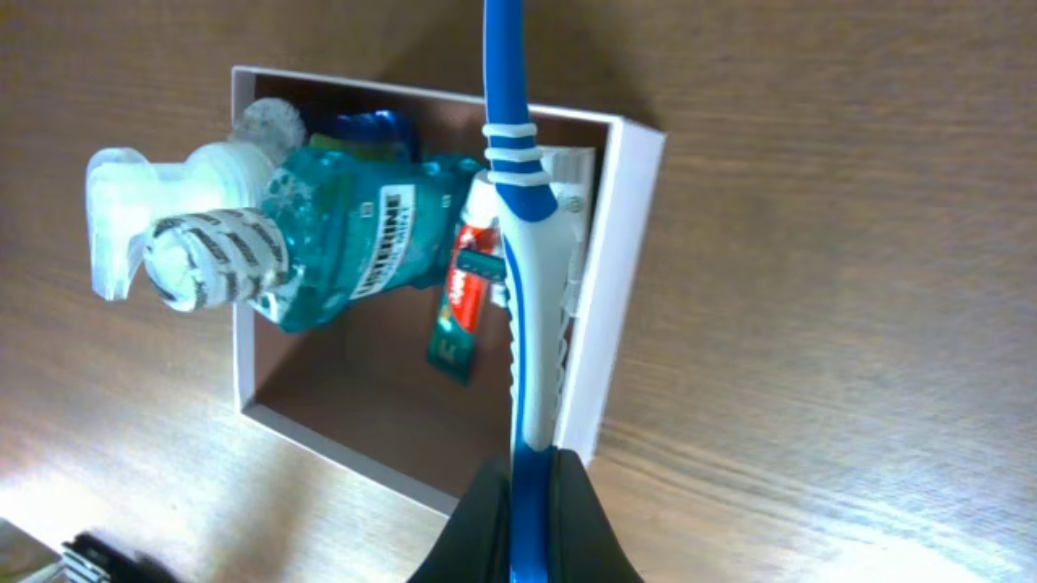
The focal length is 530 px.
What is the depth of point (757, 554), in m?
0.286
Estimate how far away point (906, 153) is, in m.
0.224
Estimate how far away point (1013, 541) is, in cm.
23.5
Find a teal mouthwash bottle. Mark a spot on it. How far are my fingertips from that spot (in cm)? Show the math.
Where the fingertips would meet: pixel (512, 483), depth ≈ 9.5 cm
Teal mouthwash bottle: pixel (344, 237), depth ≈ 20.3 cm
Ahead = object depth − fingertip depth = 20.3 − 9.5 = 10.8 cm
Right of the fingertips ≈ -6.5 cm
Down from the fingertips ≈ -5.5 cm
Total distance = √(ahead² + right² + down²) = √(10.8² + (-6.5)² + (-5.5)²) = 13.8 cm
